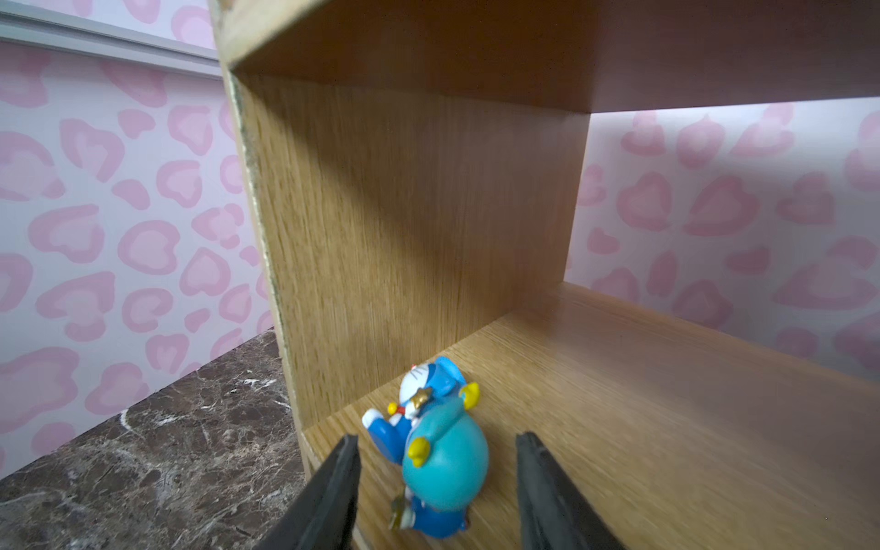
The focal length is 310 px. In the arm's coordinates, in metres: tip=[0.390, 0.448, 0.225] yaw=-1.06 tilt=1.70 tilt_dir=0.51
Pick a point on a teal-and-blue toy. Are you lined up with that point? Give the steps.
Teal-and-blue toy: pixel (445, 466)
Spot straight below the gripper: (439, 470)
Offset right in the image ≈ 0.002 m
Offset up in the image ≈ 0.000 m
Image right, in the arm's axes = (cos(yaw), sin(yaw)) = (cos(-1.06), sin(-1.06)) = (0.489, -0.872)
Image up, in the arm's axes = (-sin(yaw), cos(yaw)) = (0.872, 0.489)
Move = offset right × image right + offset up × image up = 0.002 × (0.489, -0.872) + 0.000 × (0.872, 0.489) = (0.001, -0.002) m
Goal = tip + move = (0.390, 0.448) + (0.001, -0.002) = (0.391, 0.446) m
Length of the move = √(0.001² + (-0.002)²) = 0.002 m
Lined up (within 0.02 m)? 0.002 < 0.02, so yes
